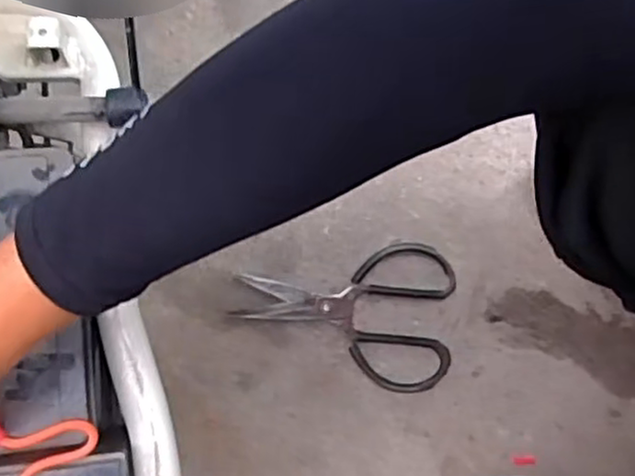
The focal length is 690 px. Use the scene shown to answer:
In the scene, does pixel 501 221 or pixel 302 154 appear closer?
pixel 302 154

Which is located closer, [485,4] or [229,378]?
[485,4]

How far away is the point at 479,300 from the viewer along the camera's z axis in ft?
2.23

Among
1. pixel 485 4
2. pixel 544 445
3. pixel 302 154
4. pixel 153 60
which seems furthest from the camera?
pixel 153 60

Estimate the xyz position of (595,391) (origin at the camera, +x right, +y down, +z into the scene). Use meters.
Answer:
(0.266, 0.147, 0.655)

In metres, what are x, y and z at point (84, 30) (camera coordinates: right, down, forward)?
(-0.155, -0.138, 0.465)

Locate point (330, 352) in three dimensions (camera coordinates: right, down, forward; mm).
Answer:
(13, 111, 671)

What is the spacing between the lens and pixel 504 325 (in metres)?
0.67

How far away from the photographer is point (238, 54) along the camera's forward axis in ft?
0.90

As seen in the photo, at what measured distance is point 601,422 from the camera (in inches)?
25.68

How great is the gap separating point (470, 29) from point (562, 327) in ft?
1.56

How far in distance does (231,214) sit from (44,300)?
8.0 cm

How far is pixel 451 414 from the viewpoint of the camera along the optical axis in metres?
0.66

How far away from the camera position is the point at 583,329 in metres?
0.66

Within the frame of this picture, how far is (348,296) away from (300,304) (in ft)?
0.16

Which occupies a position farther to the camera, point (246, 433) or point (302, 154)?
point (246, 433)

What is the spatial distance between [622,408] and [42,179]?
547 millimetres

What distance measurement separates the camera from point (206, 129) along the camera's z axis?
0.892 feet

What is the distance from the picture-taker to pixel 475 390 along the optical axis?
2.174 feet

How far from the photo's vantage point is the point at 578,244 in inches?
14.35

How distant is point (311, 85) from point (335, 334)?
0.43m

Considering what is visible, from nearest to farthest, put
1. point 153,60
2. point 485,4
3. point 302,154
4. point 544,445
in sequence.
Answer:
1. point 485,4
2. point 302,154
3. point 544,445
4. point 153,60

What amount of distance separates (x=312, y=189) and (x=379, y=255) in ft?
1.31
